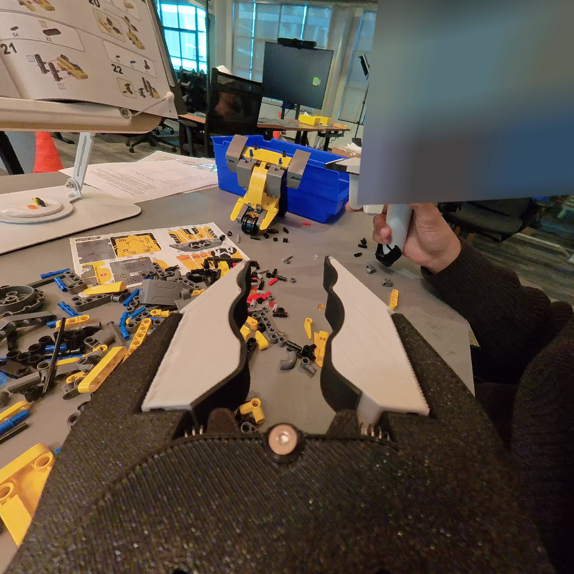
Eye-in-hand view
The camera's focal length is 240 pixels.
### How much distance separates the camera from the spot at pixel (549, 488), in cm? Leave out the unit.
14.5

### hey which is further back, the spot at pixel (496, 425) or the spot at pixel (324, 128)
spot at pixel (324, 128)

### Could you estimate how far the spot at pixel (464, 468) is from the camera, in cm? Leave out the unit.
5.1

